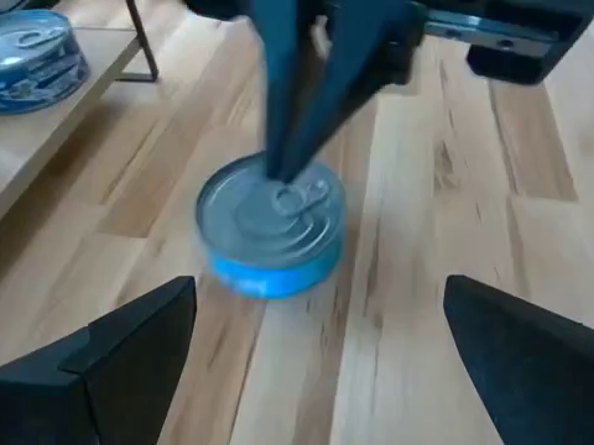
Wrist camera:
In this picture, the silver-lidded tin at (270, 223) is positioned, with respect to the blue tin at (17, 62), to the right.
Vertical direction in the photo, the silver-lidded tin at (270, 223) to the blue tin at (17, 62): up.
